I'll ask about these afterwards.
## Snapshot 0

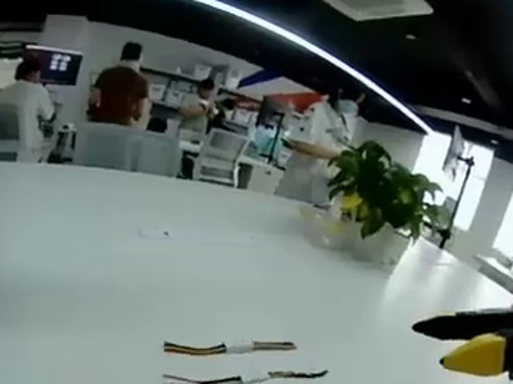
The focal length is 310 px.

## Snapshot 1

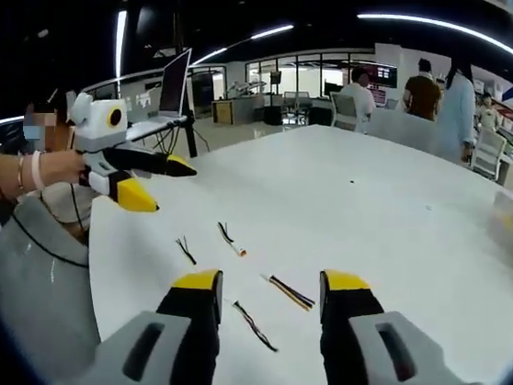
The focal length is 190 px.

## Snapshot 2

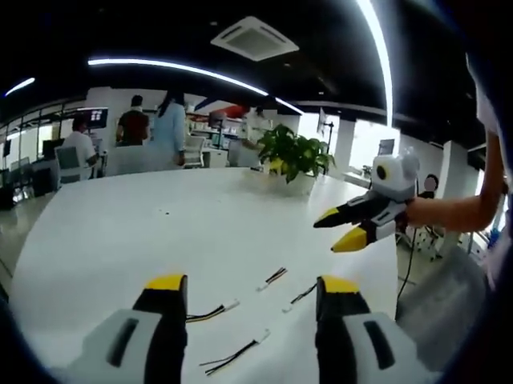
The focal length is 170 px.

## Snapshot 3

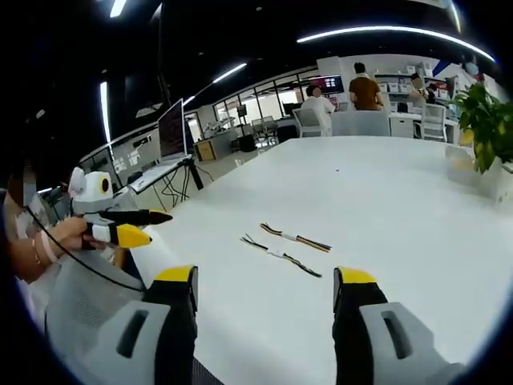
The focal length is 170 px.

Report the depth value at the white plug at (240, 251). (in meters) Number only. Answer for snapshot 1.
0.29
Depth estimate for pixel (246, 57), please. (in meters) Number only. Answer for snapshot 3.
3.47
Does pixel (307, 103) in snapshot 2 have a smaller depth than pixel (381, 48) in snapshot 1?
no
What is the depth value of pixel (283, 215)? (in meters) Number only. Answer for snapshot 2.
0.57
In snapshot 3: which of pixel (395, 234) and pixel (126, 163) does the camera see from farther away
pixel (126, 163)
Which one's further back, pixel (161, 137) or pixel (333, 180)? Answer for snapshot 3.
pixel (161, 137)
